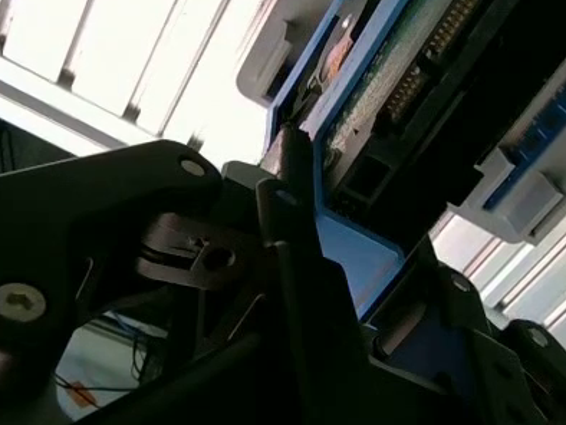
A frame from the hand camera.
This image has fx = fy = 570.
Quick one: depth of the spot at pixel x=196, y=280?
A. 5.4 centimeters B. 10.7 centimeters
B
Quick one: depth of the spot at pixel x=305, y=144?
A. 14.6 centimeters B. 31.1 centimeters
A
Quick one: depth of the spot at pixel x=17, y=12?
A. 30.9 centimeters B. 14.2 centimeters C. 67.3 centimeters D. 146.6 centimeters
A
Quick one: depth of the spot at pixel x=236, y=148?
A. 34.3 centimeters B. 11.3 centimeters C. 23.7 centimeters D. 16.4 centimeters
A
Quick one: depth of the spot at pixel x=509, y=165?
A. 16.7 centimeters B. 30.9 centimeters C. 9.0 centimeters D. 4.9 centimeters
B
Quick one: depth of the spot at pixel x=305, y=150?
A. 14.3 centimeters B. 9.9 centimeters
A
